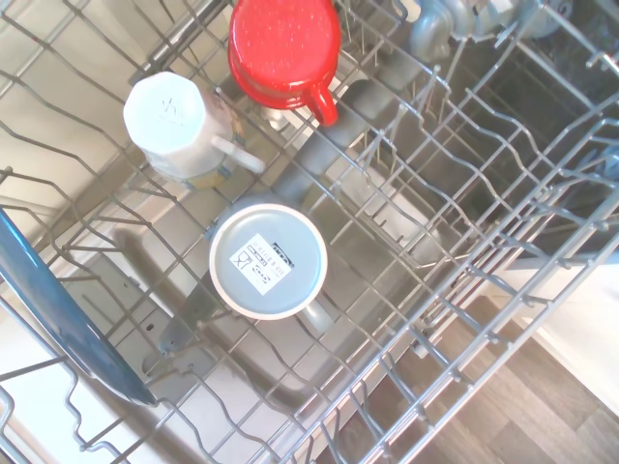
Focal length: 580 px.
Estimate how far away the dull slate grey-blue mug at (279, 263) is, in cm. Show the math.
True size ≈ 7.5 cm
Opposite edges: (209, 269), (327, 260)
Apparent size = √((327 - 209)² + (269 - 260)²) = 118 px
Depth = focal length · true size / apparent size = 580 · 7.5 / 118 = 36.9 cm
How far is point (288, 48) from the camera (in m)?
0.447
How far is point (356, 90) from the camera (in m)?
0.491
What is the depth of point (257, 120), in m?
0.520
